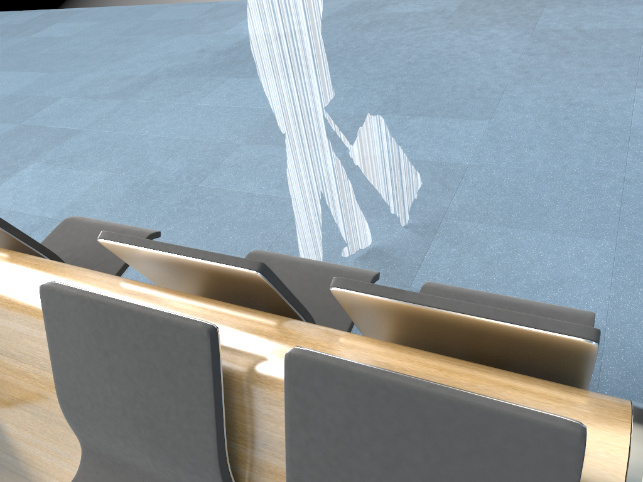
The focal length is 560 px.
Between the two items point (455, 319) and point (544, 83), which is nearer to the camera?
point (455, 319)

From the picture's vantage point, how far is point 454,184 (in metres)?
2.85

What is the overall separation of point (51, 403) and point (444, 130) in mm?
2560

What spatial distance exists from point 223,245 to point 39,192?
157 cm

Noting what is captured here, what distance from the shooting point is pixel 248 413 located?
3.82 ft

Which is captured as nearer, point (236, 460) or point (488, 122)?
point (236, 460)

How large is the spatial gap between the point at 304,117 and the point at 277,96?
0.49 ft

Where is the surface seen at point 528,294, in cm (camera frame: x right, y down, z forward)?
(81, 21, 219)

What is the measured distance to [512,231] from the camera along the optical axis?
249cm

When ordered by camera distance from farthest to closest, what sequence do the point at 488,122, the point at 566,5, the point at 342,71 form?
the point at 566,5 → the point at 342,71 → the point at 488,122

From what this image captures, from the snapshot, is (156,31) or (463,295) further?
(156,31)

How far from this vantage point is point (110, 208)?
3.26 metres

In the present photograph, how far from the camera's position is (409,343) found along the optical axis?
1257mm

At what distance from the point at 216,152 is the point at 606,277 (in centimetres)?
239

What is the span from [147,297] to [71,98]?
13.7 feet

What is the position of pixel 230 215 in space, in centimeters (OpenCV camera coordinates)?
(-49, -14, 298)

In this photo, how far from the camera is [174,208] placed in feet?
10.3

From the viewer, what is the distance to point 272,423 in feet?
3.74

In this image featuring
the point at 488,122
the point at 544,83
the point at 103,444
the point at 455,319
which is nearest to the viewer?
the point at 455,319

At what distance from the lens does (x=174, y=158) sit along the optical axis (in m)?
3.62

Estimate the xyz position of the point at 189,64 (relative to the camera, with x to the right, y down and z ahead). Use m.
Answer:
(-1.19, -1.60, 5.03)

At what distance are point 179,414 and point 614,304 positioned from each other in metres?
1.66

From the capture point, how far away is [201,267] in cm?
128
